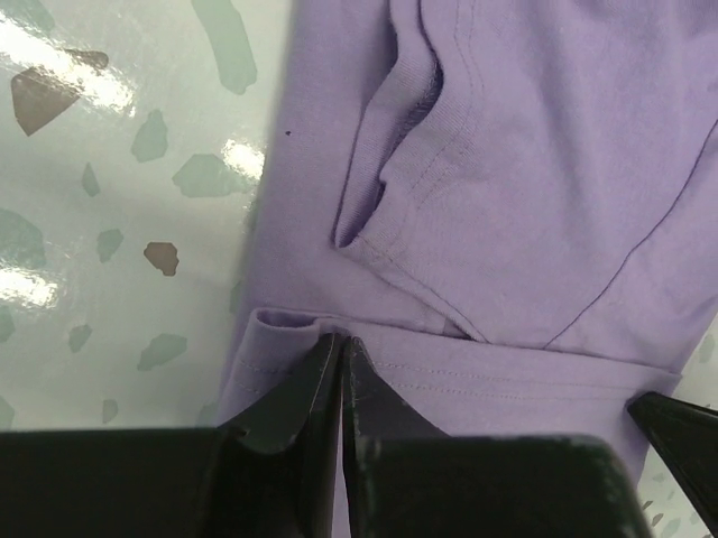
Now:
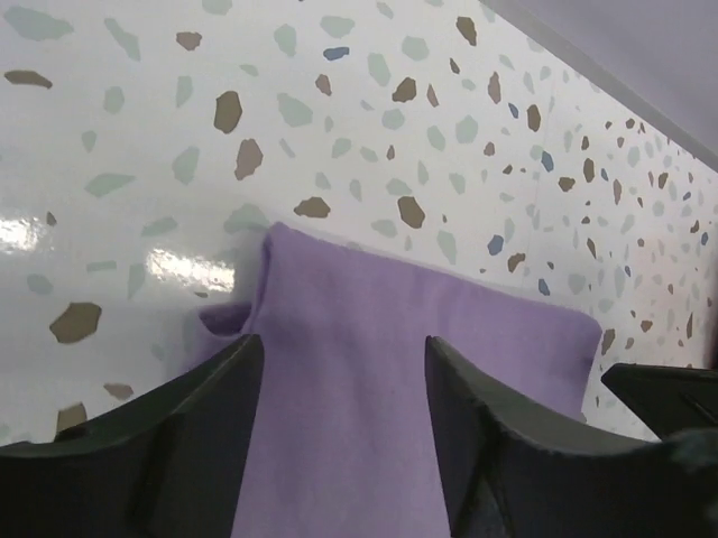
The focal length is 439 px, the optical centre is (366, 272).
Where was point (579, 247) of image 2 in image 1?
out of view
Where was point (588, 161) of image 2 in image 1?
out of view
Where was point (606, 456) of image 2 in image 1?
on the gripper
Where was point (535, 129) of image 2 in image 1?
out of view
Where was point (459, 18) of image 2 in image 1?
out of view
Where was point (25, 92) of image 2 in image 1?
out of view
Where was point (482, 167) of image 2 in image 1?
out of view
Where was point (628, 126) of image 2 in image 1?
out of view
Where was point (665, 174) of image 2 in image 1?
out of view
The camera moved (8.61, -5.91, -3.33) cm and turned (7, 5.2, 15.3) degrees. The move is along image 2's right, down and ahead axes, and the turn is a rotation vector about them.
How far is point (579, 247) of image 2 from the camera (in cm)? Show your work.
Match in image 1: out of view, so can't triangulate
Depth by eye ~ 33.6 cm
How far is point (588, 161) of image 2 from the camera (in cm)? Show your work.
Match in image 1: out of view, so can't triangulate
Depth by eye ~ 34.1 cm
